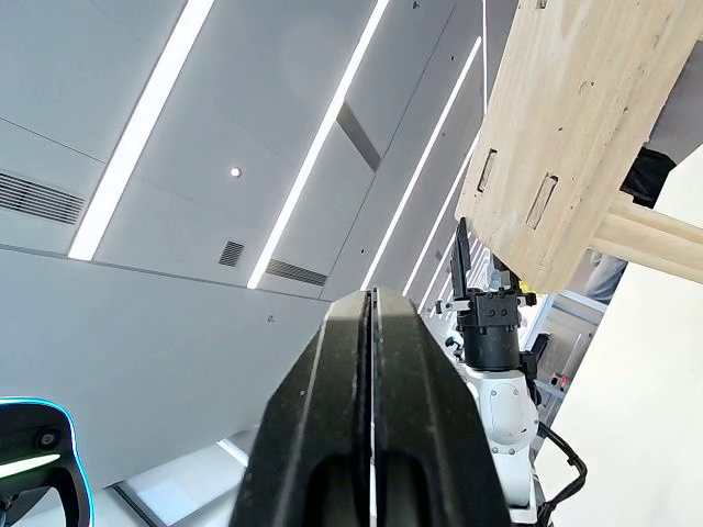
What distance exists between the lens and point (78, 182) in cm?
144.3

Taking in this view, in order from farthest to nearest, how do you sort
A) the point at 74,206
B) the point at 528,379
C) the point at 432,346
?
the point at 74,206, the point at 528,379, the point at 432,346

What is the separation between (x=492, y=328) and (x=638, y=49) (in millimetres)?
237

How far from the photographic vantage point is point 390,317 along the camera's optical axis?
0.245ft

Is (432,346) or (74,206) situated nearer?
(432,346)

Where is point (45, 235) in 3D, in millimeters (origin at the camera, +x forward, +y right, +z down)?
(1430, -1377, -189)

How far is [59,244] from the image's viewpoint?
148.9cm

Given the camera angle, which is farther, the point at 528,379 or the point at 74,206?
the point at 74,206

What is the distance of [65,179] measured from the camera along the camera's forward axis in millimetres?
1397

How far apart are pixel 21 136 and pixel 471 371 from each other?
1770mm

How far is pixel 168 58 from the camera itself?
150.4 centimetres

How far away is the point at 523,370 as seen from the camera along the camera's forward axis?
1.081 ft

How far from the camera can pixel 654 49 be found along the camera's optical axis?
0.482 ft

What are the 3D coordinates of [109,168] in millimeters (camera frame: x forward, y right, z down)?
(1502, -1153, -498)

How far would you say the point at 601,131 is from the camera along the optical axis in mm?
169

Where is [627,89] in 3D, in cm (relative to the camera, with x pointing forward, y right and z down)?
(15.6, 12.3, -9.0)

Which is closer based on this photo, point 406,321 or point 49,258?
point 406,321

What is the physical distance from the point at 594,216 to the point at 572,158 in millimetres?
35

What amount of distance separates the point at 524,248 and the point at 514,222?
0.108 feet

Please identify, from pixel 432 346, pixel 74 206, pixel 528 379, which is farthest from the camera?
pixel 74 206

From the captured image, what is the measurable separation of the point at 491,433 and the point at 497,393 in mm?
38

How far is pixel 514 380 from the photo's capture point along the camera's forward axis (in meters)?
0.31

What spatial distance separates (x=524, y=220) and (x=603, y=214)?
0.06 metres
